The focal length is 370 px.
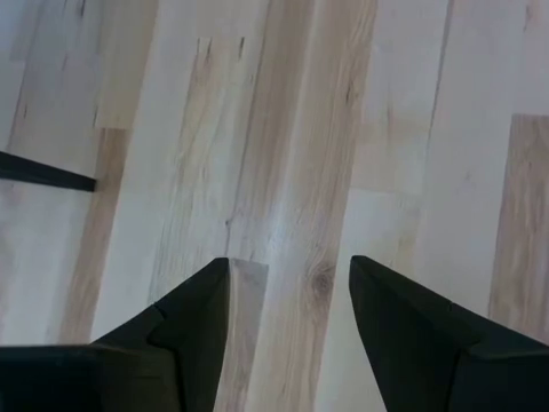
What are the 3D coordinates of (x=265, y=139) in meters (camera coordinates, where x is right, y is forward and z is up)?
(-0.006, 0.262, 0.047)

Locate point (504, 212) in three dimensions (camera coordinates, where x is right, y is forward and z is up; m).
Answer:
(0.133, 0.220, -0.004)

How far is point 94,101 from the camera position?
0.999ft

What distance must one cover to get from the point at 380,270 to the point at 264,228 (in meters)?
0.162

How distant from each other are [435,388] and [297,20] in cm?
26.3

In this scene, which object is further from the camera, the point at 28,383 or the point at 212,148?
the point at 212,148

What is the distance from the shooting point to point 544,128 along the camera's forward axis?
0.221 meters

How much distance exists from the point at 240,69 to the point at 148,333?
0.246 m

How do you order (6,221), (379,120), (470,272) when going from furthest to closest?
(6,221) → (379,120) → (470,272)

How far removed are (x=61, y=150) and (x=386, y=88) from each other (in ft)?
0.864

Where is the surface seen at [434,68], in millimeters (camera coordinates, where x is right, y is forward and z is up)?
(101, 241, 88)

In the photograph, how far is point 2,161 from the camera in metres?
0.217

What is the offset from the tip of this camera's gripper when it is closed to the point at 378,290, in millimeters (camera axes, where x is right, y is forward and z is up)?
(19, -24, 1)

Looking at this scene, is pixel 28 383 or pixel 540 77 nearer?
pixel 28 383

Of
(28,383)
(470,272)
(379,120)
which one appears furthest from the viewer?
(379,120)

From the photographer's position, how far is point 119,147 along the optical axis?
11.50 inches

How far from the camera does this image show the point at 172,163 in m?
0.278

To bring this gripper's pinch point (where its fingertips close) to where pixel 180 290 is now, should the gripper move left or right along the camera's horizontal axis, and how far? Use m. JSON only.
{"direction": "left", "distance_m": 0.025}

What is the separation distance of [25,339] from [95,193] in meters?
0.134

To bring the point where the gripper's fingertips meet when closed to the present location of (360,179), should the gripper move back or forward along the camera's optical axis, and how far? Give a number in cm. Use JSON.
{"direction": "forward", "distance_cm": 13.3}

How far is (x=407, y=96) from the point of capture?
0.242m

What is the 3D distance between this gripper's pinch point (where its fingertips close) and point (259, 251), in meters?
0.144

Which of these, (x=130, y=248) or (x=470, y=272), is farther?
(x=130, y=248)

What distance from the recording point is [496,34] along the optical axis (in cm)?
23.4

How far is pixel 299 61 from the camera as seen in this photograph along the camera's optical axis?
26.4cm

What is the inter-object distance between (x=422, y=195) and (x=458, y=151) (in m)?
0.034

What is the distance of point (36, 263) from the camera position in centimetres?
29.8
